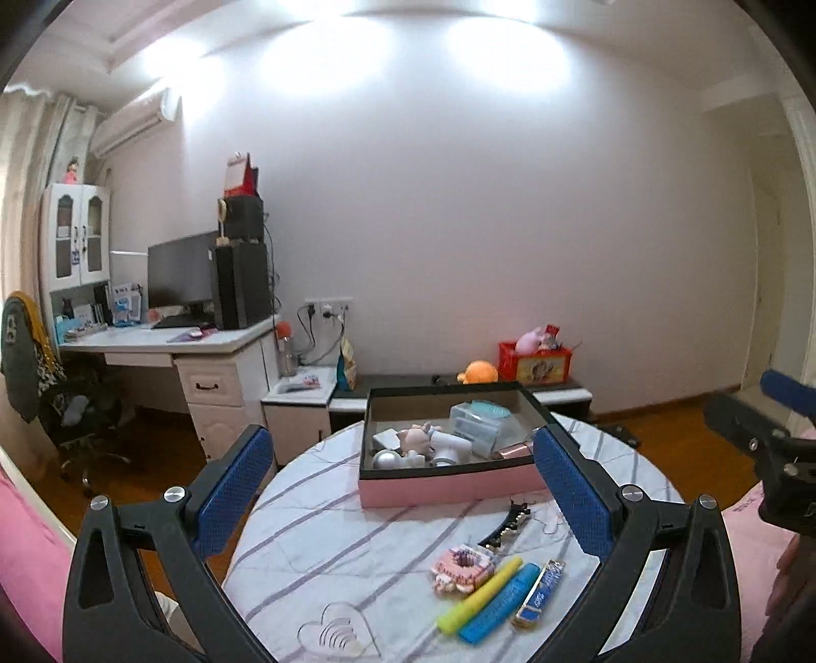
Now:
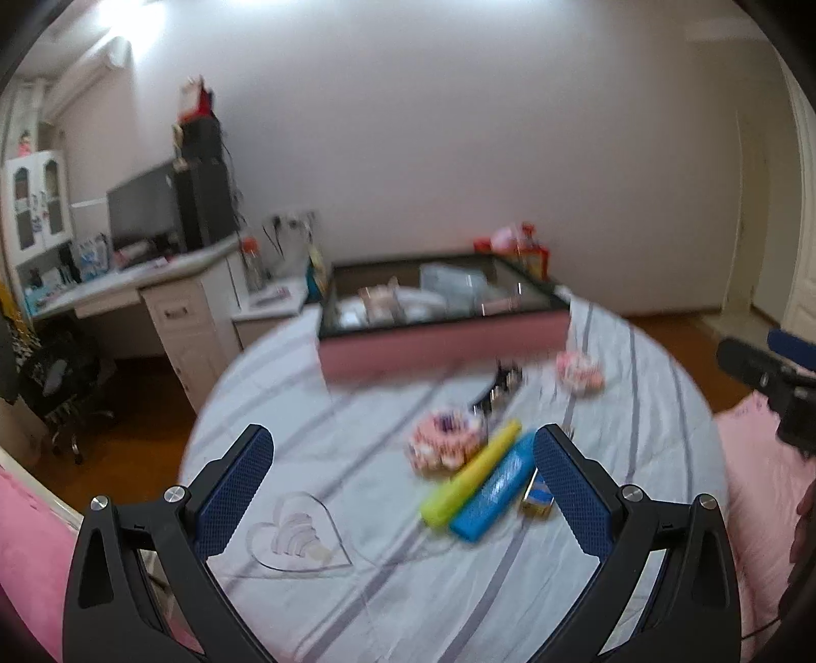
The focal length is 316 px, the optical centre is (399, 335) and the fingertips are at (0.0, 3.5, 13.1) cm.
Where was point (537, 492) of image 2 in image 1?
[527, 613]
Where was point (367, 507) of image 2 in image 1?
[395, 616]
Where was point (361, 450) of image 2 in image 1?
[392, 573]
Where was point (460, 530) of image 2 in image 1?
[465, 637]
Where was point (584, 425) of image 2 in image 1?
[576, 557]
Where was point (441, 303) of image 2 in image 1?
[467, 446]
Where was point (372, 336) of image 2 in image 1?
[405, 475]
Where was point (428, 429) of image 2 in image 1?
[448, 563]
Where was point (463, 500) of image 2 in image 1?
[470, 616]
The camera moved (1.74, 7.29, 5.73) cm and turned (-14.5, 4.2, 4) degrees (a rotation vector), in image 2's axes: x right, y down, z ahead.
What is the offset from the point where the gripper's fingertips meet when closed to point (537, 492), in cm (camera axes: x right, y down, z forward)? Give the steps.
Match in image 1: (527, 613)
Lens distortion: too large to triangulate
Depth by eye ≈ 17.2 cm
Right of the camera ≈ 8.9 cm
Down from the camera ≈ 10.2 cm
From the fingertips = (right, down, depth) - fingertips = (8.9, 10.2, 17.2) - (0.0, 3.5, 13.1) = (8.9, 6.7, 4.1) cm
Between the fingers? no
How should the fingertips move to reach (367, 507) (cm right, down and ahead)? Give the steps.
Match in image 1: (395, 616)
Lens distortion: too large to triangulate
Depth by eye ≈ 18.6 cm
Right of the camera ≈ -2.1 cm
Down from the camera ≈ 11.4 cm
From the fingertips = (right, down, depth) - fingertips = (-2.1, 11.4, 18.6) - (0.0, 3.5, 13.1) = (-2.1, 7.9, 5.5) cm
Between the fingers? no
